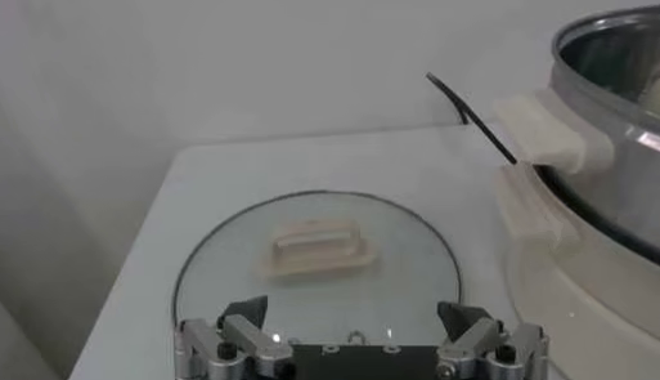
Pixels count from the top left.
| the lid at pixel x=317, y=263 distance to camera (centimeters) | 40 |
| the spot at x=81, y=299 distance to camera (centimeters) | 81 |
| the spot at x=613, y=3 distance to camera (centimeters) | 59 |
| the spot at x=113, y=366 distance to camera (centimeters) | 36 |
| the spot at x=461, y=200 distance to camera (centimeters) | 51 |
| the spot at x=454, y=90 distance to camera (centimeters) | 64 |
